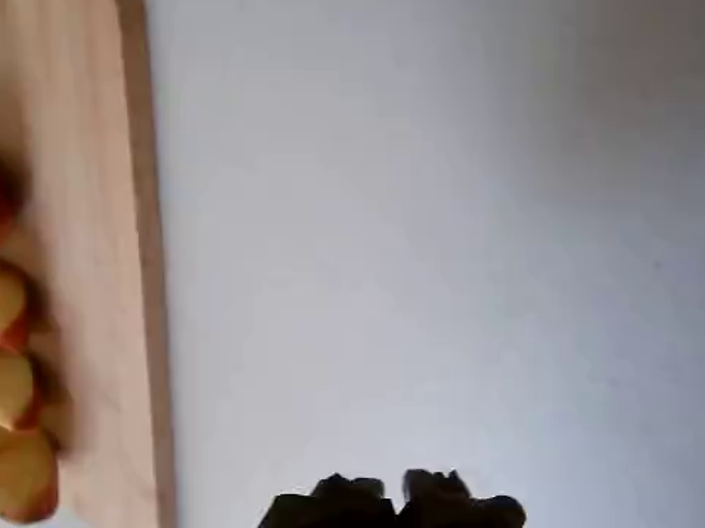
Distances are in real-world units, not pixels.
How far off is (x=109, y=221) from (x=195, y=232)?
0.112 ft

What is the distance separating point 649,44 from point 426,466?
0.107 m

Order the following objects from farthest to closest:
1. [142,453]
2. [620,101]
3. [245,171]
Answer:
1. [142,453]
2. [245,171]
3. [620,101]

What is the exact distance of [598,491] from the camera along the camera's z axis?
12.4cm

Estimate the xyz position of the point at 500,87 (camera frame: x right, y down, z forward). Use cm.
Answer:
(2.8, -3.4, 10.7)

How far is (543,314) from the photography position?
0.117 m

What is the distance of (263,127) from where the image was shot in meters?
0.133

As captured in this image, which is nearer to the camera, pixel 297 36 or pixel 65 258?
pixel 297 36

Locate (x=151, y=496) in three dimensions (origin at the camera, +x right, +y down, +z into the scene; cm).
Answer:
(-8.3, 9.7, 20.0)

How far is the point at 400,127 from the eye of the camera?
11.8 cm

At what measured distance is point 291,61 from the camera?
124 mm

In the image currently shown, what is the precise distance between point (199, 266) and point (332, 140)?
0.206 feet

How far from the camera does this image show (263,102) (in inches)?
5.14

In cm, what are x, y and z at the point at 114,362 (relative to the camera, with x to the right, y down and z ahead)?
(-9.2, 3.8, 18.6)

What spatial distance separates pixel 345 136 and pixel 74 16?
9.3 cm

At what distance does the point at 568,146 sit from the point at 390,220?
0.039m

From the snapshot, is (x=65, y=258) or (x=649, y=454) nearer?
(x=649, y=454)

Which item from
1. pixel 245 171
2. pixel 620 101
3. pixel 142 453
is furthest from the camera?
pixel 142 453

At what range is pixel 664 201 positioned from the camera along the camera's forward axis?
0.102m

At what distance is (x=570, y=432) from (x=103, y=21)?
16.0 centimetres

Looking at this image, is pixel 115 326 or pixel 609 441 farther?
pixel 115 326

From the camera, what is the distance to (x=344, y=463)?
0.156m

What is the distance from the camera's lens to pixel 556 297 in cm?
11.5
